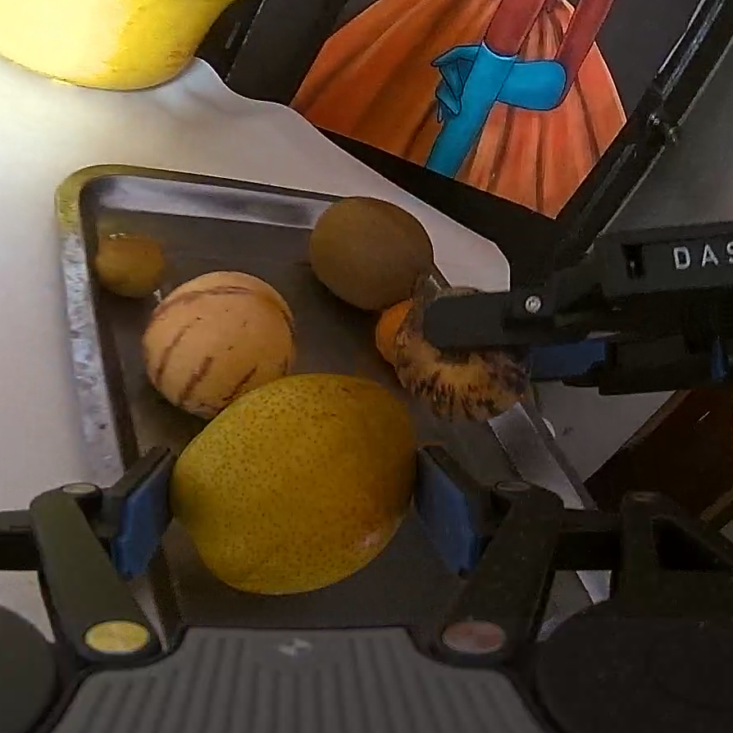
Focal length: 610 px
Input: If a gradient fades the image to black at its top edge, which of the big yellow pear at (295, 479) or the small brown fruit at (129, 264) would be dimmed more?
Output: the small brown fruit
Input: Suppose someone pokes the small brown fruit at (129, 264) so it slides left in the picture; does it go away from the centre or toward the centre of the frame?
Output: away from the centre
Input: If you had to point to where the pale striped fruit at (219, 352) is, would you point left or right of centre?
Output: left
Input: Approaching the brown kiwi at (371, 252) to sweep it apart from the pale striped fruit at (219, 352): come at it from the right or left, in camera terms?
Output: left
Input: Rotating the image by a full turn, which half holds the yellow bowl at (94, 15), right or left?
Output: left
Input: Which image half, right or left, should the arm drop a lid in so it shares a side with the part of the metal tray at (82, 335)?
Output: left
